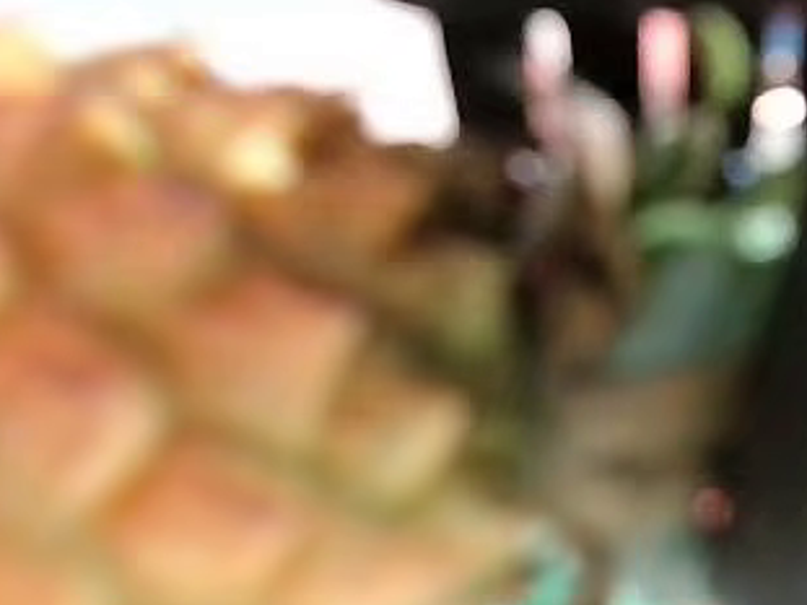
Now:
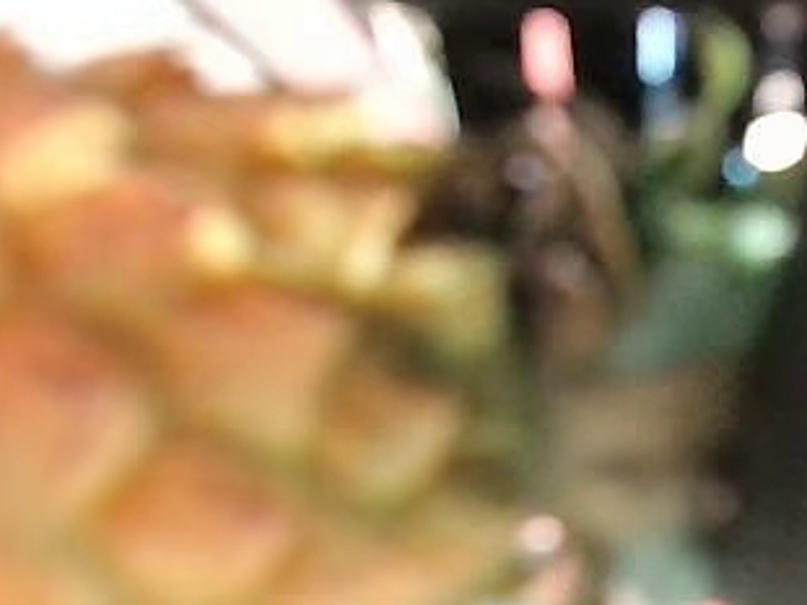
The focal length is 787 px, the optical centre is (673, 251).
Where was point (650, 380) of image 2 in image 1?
moved
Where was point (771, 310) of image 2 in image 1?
on the gripper
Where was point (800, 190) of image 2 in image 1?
on the gripper
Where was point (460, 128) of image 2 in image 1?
on the gripper
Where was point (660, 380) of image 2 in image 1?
moved
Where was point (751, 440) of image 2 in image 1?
on the gripper
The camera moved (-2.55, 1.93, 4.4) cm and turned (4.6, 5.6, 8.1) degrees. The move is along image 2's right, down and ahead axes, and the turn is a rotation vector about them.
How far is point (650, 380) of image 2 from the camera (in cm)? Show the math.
Same point in image 1: it moved, so can't triangulate
Estimated depth ≈ 9.0 cm
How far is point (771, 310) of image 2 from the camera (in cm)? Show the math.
Same point in image 1: it moves with the camera, so can't triangulate
Estimated depth ≈ 7.7 cm
